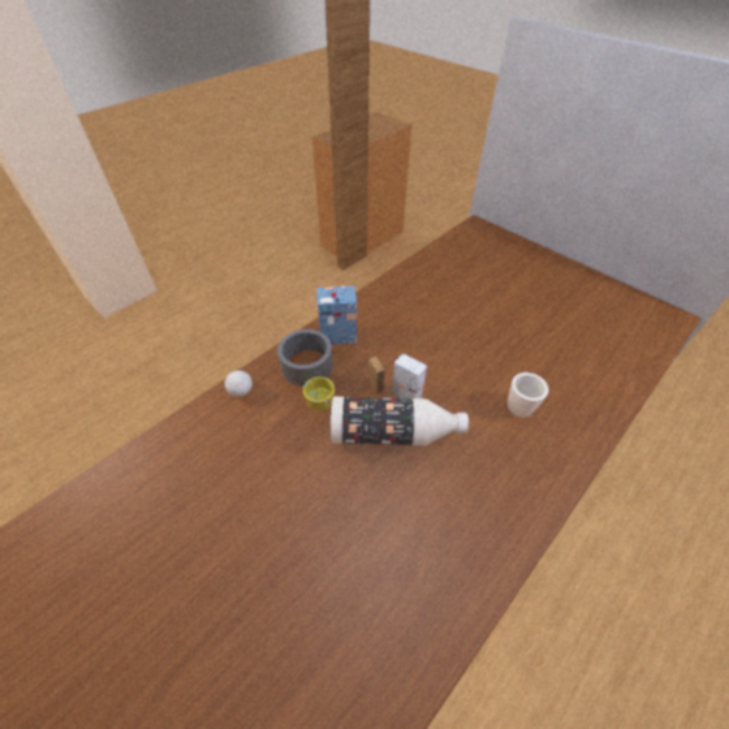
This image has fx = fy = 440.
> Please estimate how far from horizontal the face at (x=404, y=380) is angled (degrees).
90°
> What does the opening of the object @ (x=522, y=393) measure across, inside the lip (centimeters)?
4.7cm
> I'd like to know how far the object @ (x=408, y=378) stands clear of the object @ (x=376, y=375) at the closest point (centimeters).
1.5cm
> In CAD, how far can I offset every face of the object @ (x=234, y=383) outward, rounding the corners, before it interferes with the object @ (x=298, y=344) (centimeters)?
5.4cm
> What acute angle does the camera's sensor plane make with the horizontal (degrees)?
40°
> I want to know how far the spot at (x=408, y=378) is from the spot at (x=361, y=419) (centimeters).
10.7cm
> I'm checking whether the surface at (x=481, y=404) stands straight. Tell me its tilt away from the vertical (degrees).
90°
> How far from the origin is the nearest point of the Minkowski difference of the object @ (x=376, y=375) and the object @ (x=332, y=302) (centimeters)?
9.1cm
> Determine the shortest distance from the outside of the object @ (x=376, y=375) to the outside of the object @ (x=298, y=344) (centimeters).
6.8cm
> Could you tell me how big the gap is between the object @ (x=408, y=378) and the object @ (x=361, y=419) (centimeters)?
1.7cm
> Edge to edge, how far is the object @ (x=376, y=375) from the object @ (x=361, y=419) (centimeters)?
4.1cm
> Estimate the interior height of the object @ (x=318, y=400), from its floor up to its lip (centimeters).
2.3cm
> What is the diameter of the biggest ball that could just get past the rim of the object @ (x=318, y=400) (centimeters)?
4.5cm
